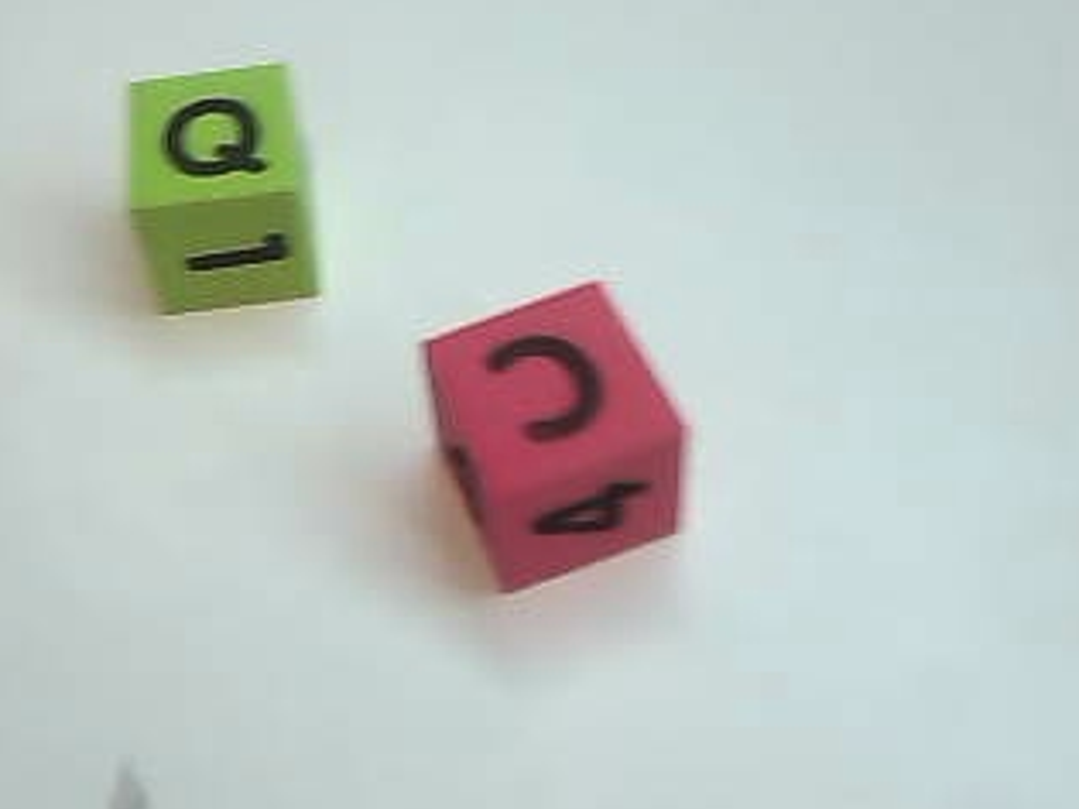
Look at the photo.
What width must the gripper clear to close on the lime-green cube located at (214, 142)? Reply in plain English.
A grasp on the lime-green cube located at (214, 142) requires a jaw opening of about 51 millimetres.

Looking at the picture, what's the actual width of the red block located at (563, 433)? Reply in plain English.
For the red block located at (563, 433), the width is 53 millimetres.

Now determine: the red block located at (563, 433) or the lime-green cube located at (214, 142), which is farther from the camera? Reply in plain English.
As for the red block located at (563, 433) and the lime-green cube located at (214, 142), the farther away is the lime-green cube.

